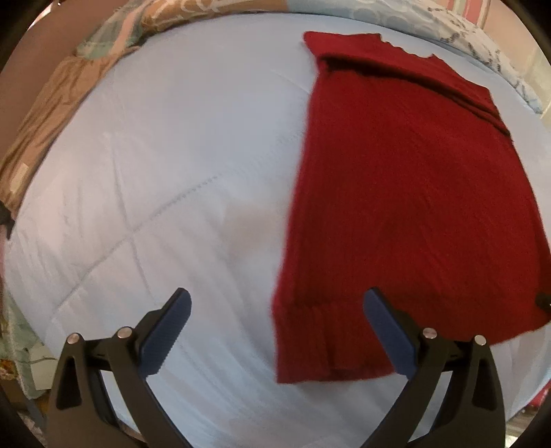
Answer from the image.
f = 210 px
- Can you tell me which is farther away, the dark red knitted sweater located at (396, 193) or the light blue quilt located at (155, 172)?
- The light blue quilt.
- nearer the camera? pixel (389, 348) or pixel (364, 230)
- Pixel (389, 348).
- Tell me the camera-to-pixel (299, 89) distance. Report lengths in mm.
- ~217 mm.
